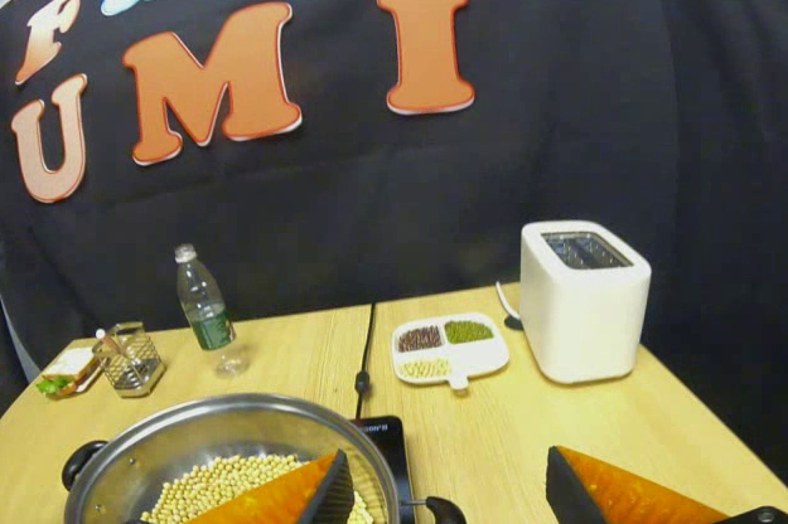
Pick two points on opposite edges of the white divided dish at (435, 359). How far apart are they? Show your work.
Real size ≈ 15.9 cm
Edge pixels: (392, 362), (504, 344)
Size in pixels = √((504 − 392)² + (362 − 344)²) = 113 px
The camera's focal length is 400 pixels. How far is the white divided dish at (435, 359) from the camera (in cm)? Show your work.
Depth = focal length × real size ÷ size in pixels = 400 × 15.9 ÷ 113 = 56.3 cm
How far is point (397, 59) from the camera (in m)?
0.645
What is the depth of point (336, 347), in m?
0.629
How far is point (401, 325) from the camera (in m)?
0.676
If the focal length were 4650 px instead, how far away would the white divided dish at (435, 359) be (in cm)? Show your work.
Depth = focal length × real size ÷ size in pixels = 4650 × 15.9 ÷ 113 = 654.3 cm
